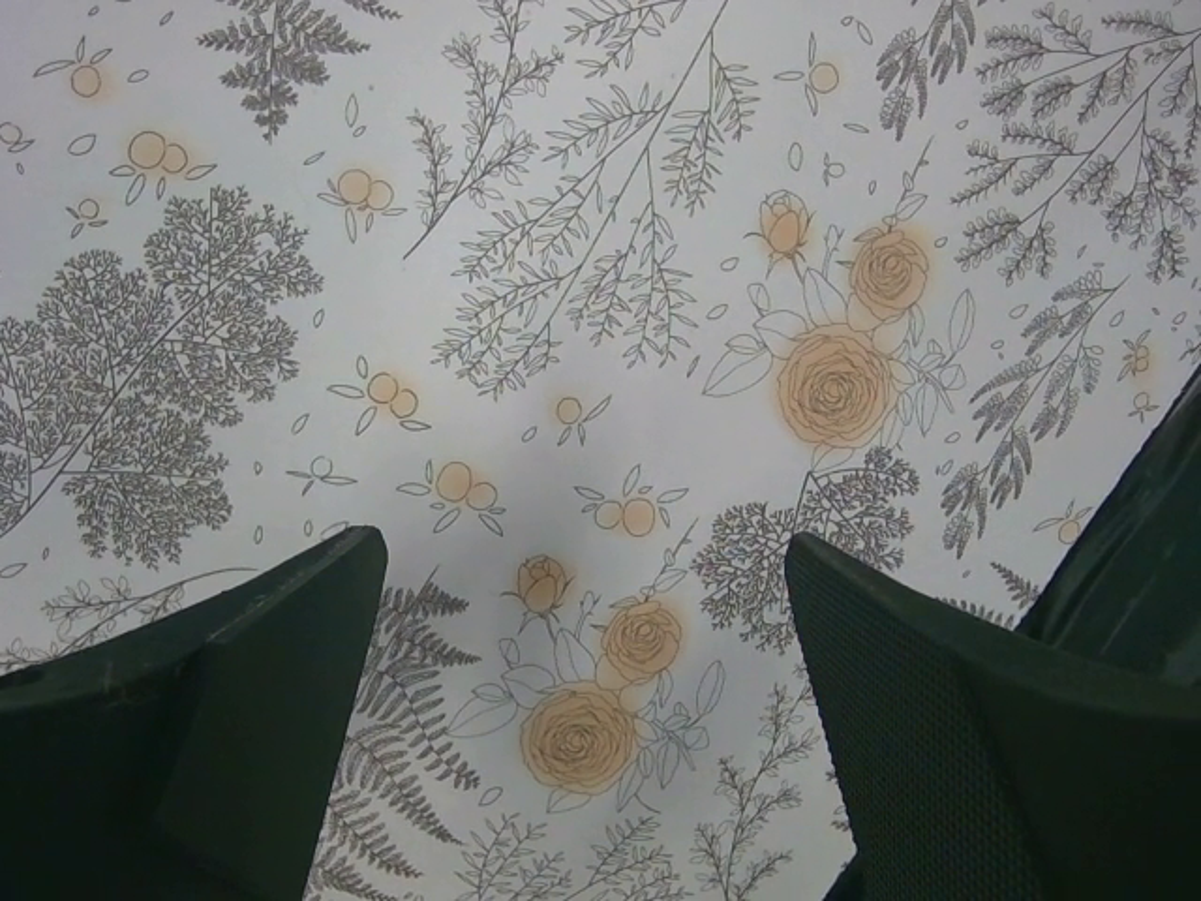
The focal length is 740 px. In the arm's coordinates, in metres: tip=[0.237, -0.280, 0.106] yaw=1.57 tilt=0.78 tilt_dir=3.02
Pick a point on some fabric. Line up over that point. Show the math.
Fabric: at (597, 299)
Spot straight below the gripper: (548, 485)
Offset right in the picture ≈ 0.016 m
Offset up in the picture ≈ 0.059 m
Picture right, in the arm's axes = (cos(yaw), sin(yaw)) = (cos(1.57), sin(1.57)) = (0.001, 1.000)
Picture up, in the arm's axes = (-sin(yaw), cos(yaw)) = (-1.000, 0.001)
Move = offset right × picture right + offset up × picture up = 0.016 × (0.001, 1.000) + 0.059 × (-1.000, 0.001) = (-0.059, 0.016) m
New position = tip + move = (0.237, -0.280) + (-0.059, 0.016) = (0.178, -0.264) m
Length of the move = √((-0.059)² + 0.016²) = 0.061 m
Lined up before the move (within 0.02 m)? 0.061 ≥ 0.02, so no
